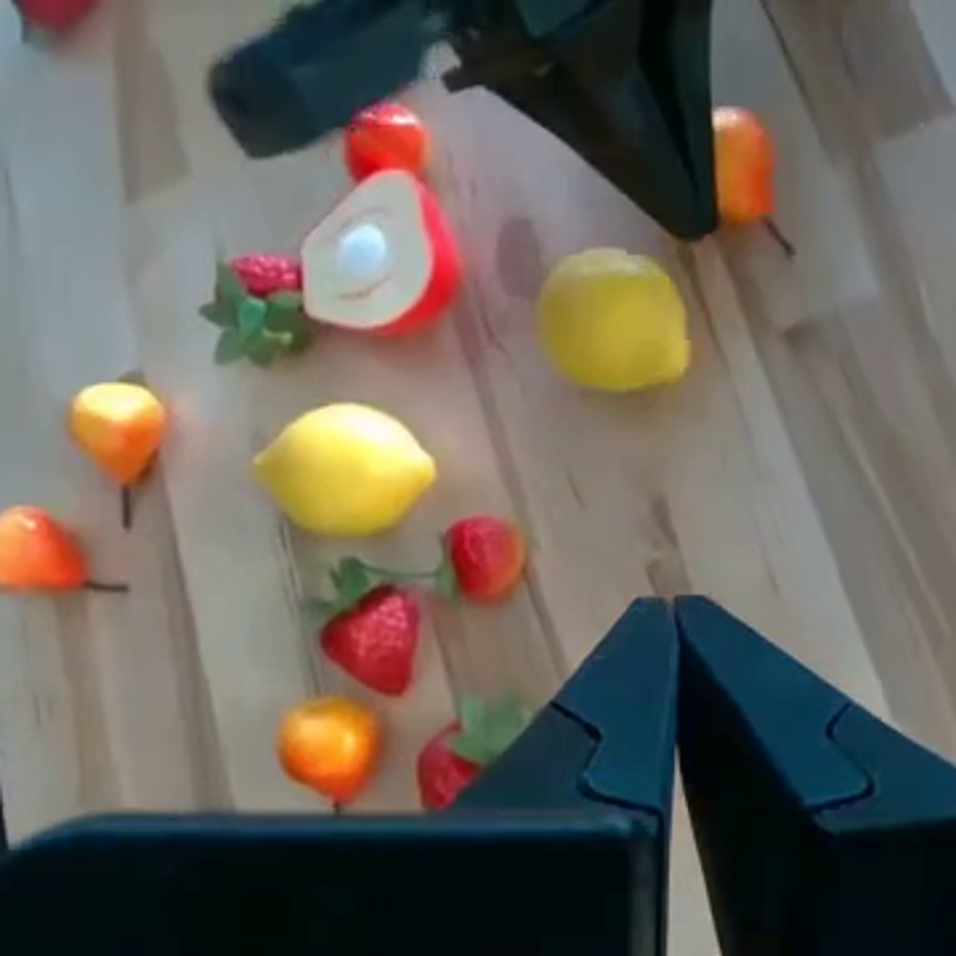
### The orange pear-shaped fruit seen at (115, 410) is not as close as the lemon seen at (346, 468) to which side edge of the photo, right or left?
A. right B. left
A

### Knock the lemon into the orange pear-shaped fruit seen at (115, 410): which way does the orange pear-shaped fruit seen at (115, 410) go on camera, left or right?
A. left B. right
A

